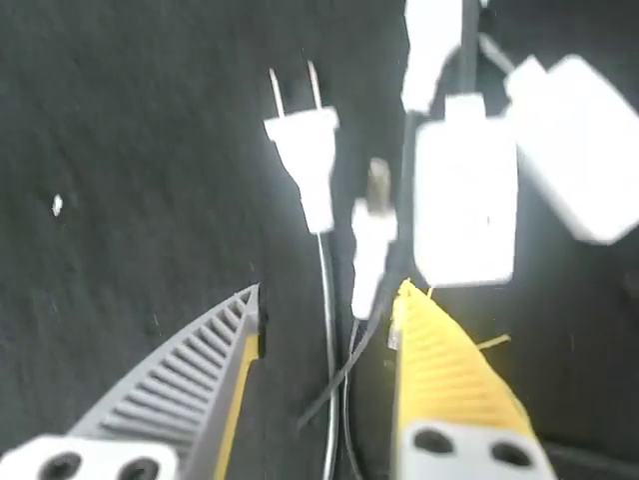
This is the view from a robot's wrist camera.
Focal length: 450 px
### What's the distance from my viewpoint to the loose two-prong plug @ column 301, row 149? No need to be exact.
It's roughly 16 centimeters from the lens.

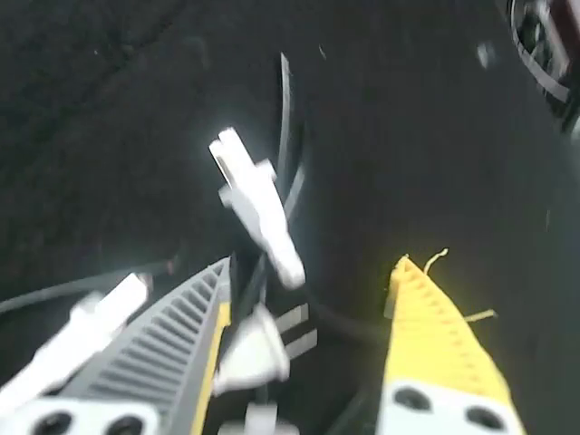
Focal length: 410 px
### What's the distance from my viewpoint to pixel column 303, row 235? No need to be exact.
It's roughly 16 centimeters from the lens.

